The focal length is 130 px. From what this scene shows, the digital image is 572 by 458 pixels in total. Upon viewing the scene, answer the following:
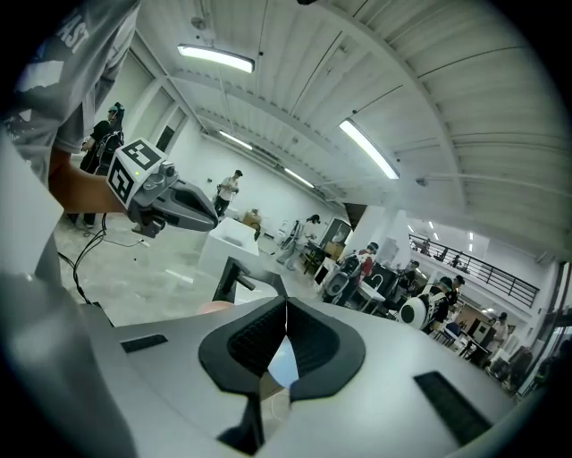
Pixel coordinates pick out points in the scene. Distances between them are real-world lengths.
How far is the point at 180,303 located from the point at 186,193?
4.809 ft

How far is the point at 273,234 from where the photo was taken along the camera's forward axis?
532.1 cm

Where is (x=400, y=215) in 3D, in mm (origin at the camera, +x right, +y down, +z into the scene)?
(3651, -483, 3553)

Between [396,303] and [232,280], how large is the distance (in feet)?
10.578

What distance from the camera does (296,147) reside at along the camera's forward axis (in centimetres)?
315.0

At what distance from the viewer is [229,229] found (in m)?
2.693

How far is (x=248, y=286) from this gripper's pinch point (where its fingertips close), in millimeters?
579

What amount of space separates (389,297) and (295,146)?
4157 mm

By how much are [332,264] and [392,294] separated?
152.1 cm

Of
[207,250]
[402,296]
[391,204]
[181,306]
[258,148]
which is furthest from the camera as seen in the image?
[258,148]

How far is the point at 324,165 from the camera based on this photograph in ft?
10.859

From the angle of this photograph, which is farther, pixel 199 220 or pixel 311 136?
pixel 311 136

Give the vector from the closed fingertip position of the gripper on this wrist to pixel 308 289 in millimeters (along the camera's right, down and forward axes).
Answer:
(512, 1323, 2855)

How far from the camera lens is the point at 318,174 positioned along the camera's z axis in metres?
4.092

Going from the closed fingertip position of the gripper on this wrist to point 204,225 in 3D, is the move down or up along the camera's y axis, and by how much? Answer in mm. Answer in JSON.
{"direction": "up", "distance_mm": 60}

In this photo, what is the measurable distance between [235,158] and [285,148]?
84.69 inches

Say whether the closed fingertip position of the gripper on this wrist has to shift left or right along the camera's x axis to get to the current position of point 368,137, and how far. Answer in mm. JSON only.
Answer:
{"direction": "right", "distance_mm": 1012}

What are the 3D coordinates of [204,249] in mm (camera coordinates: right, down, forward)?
(-1101, 252, 1618)

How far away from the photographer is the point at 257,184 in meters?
4.824

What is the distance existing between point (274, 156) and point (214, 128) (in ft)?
7.867

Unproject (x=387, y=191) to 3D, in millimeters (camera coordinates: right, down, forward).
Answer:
(2358, -901, 2673)

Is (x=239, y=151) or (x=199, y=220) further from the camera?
(x=239, y=151)

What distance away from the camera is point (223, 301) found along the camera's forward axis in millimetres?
528

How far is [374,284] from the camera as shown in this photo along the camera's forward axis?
93.36 inches

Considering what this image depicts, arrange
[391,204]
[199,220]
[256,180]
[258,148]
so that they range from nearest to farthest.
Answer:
[199,220] → [391,204] → [258,148] → [256,180]

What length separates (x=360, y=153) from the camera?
2057 millimetres
